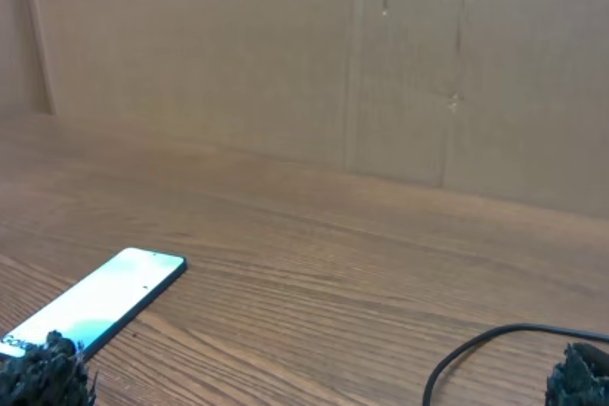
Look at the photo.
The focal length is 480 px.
Compared with the jaws, the phone is off to the left.
The camera is separated from the phone by 40.1cm.
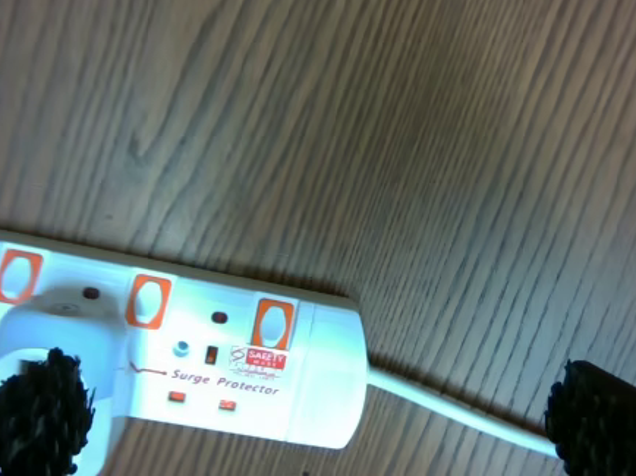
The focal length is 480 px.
Compared with the jaws, the power strip is off to the left.
The camera is separated from the power strip by 20.7cm.
